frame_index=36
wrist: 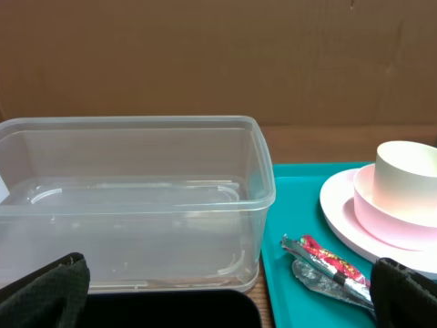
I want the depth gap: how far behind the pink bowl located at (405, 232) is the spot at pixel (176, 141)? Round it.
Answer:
Approximately 11 centimetres
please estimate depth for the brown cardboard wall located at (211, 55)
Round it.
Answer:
Approximately 55 centimetres
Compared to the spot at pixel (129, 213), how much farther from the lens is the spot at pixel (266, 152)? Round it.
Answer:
Approximately 6 centimetres
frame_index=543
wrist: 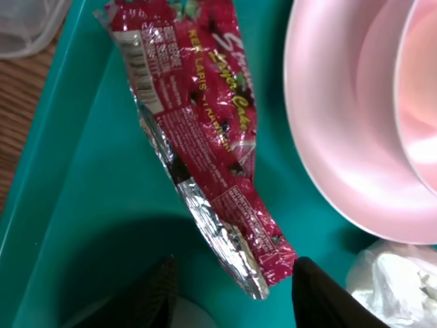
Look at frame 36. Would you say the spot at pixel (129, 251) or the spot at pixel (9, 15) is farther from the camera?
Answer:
The spot at pixel (9, 15)
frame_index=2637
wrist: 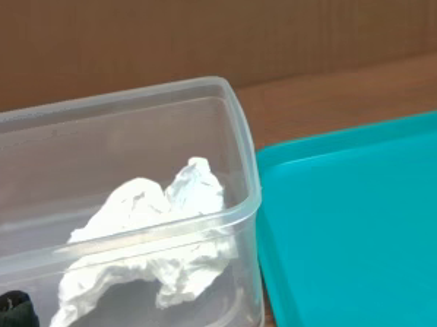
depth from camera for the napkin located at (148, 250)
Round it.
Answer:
Approximately 24 centimetres
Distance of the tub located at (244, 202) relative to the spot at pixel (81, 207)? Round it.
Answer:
Approximately 24 centimetres
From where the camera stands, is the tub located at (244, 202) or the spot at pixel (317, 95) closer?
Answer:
The tub located at (244, 202)
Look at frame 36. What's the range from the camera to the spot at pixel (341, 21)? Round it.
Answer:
Approximately 51 centimetres
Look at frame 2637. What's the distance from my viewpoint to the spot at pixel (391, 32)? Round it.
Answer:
Approximately 60 centimetres
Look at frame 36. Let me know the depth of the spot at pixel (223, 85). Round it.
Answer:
Approximately 57 centimetres
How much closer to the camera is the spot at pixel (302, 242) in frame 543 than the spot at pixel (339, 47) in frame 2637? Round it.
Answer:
43 centimetres
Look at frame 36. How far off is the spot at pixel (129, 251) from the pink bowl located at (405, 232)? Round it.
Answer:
Approximately 26 centimetres
